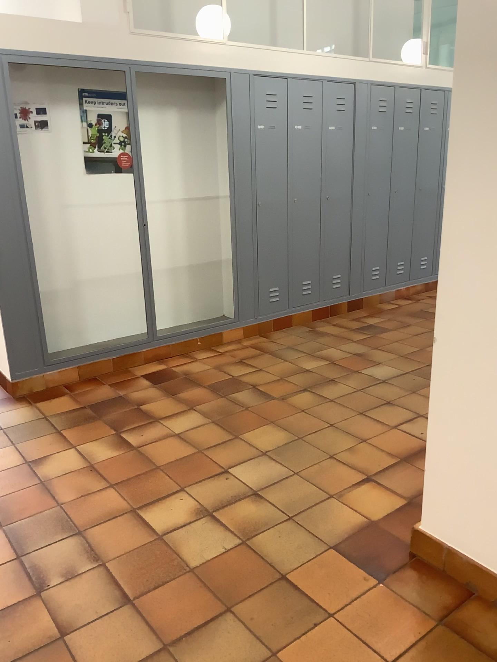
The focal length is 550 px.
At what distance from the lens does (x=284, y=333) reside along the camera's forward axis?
488 centimetres

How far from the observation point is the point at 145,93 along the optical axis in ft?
13.8

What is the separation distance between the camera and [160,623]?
1.85m

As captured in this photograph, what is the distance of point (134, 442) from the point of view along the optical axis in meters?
3.07

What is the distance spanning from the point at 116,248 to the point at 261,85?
1771 millimetres

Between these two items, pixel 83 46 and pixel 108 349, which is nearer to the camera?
pixel 83 46

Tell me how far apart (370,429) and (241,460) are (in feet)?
2.60

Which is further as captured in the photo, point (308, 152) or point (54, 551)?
point (308, 152)

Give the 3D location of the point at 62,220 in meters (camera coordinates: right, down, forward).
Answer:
(-1.39, -0.78, 4.11)

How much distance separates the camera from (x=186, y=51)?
3.98m

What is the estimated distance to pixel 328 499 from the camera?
8.25 ft

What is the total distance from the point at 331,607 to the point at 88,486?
1326mm

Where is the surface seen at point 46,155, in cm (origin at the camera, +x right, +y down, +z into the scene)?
(-144, -121, 394)

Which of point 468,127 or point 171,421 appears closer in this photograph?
point 468,127

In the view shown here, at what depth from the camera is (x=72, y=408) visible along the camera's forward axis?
3.51 m

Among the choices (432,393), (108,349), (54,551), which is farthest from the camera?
(108,349)

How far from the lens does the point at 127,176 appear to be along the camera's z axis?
4.28 m

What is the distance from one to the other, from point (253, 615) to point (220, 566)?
28 cm

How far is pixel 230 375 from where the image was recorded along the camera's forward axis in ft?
13.1

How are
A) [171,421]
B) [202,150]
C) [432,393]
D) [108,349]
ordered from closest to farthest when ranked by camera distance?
[432,393]
[171,421]
[108,349]
[202,150]

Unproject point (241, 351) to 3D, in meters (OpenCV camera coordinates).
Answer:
(-0.05, 0.23, 4.46)

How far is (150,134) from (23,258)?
1.45m

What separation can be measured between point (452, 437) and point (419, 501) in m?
0.63
